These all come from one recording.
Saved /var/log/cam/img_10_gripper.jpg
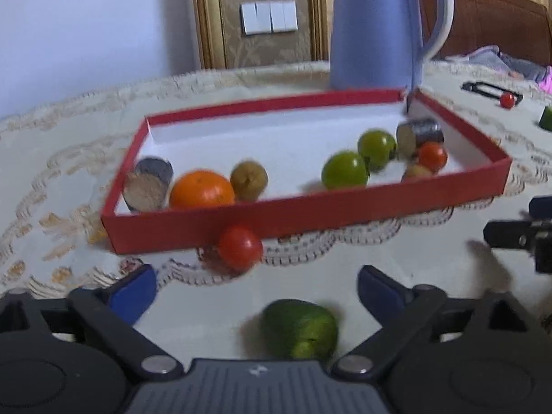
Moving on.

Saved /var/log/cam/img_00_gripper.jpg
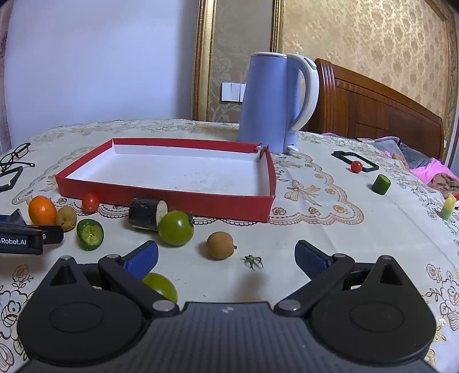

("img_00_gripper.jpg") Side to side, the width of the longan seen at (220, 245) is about 26 millimeters.
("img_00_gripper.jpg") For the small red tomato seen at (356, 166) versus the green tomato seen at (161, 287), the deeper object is the small red tomato.
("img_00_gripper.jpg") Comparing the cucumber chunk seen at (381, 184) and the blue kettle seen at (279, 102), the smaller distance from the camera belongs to the cucumber chunk.
